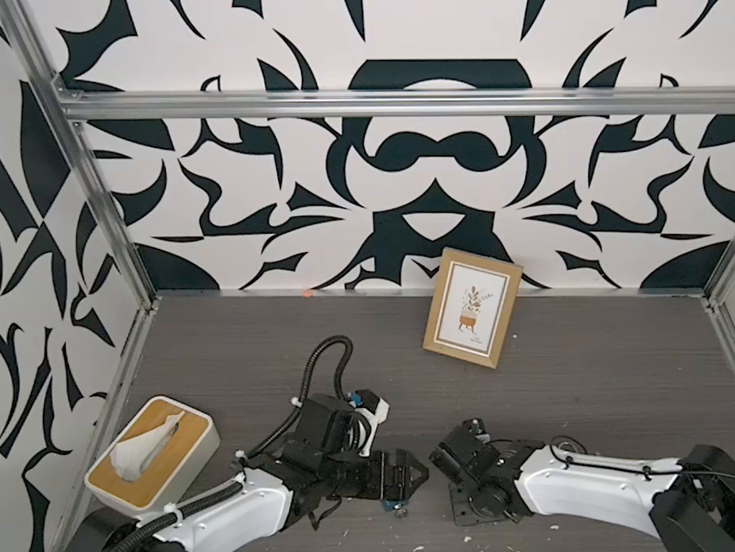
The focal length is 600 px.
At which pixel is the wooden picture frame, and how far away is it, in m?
(471, 305), 1.097 m
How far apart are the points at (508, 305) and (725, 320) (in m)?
0.53
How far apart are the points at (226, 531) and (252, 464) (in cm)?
11.0
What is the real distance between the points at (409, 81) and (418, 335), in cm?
43.6
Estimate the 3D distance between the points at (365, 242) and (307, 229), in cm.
11.4
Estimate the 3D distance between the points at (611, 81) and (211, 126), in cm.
65.0
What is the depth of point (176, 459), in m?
0.93
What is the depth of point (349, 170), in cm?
107.5
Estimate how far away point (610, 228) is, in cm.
117.7
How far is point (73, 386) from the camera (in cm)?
103.4
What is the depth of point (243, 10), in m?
0.86
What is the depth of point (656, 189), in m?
1.11
